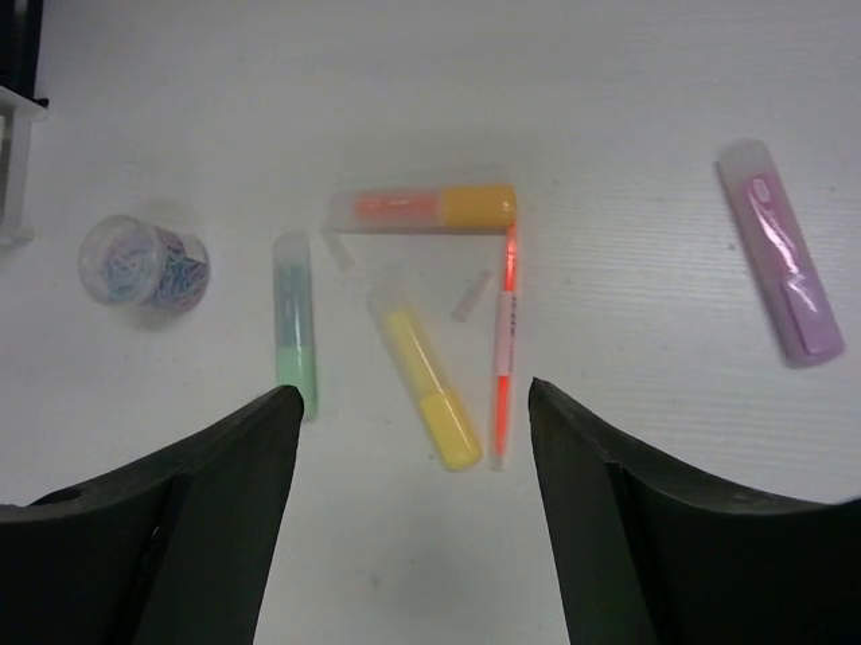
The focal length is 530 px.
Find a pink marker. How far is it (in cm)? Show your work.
Position in the image: (794, 292)
Opposite edges: (735, 142), (820, 363)
Span in pixels = sqrt((820 - 735)**2 + (363 - 142)**2) = 237 px
Physical span ~ 12.2 cm
Depth = focal length * physical span / span in pixels = 530 * 12.2 / 237 = 27.3 cm
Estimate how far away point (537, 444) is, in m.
0.137
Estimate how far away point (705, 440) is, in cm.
27.7
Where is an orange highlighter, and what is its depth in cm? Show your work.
Position in the image: (506, 315)
Opposite edges: (496, 468), (512, 225)
Span in pixels = sqrt((512 - 496)**2 + (468 - 225)**2) = 244 px
Physical span ~ 14.1 cm
Depth = focal length * physical span / span in pixels = 530 * 14.1 / 244 = 30.6 cm
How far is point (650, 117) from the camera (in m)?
0.300
